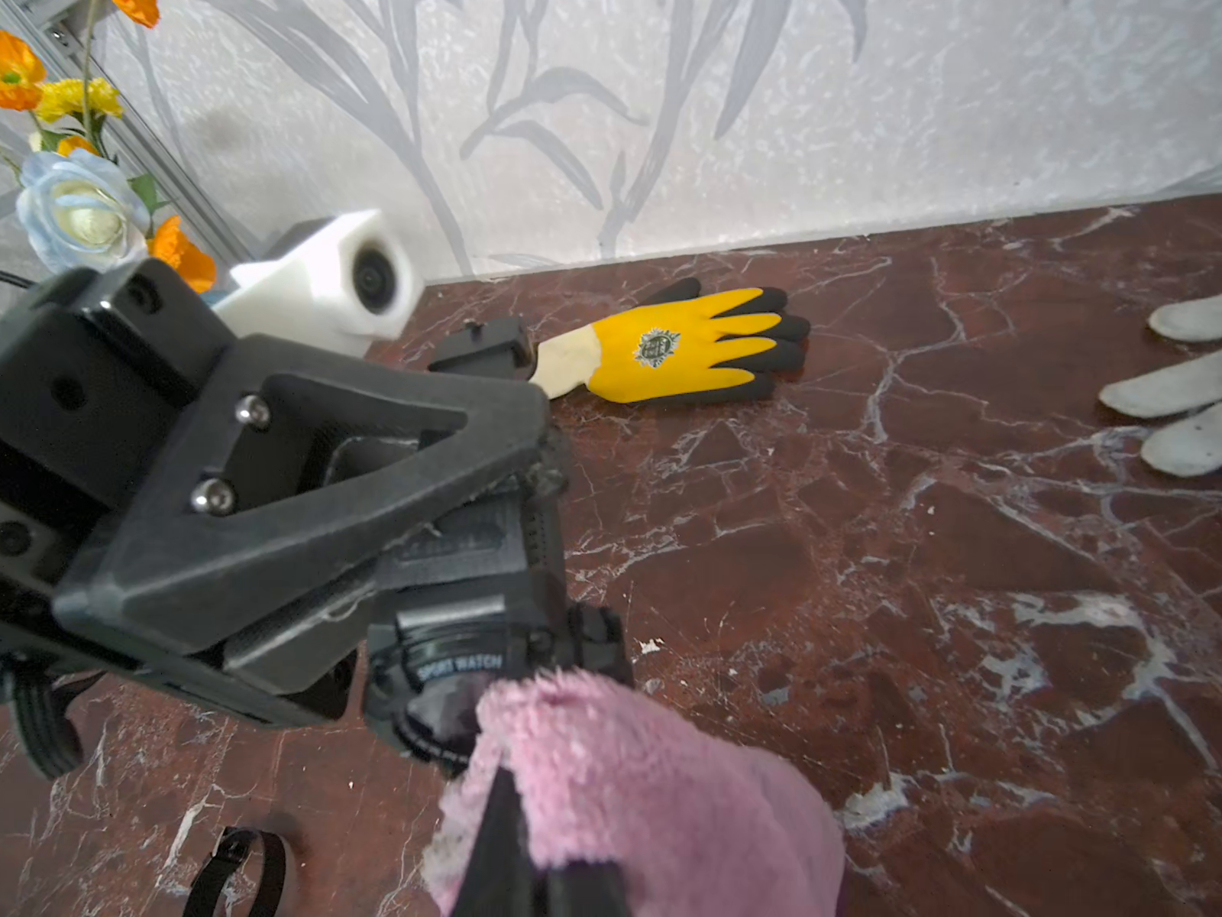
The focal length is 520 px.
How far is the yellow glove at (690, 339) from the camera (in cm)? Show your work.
Physical span ~ 22.9 cm
Endpoints: (545, 341), (803, 339)
Span in pixels = sqrt((803 - 545)**2 + (341 - 339)**2) = 258 px
Depth = focal length * physical span / span in pixels = 520 * 22.9 / 258 = 46.2 cm
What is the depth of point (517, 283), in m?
0.637
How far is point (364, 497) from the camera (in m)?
0.094
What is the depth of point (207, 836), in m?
0.370
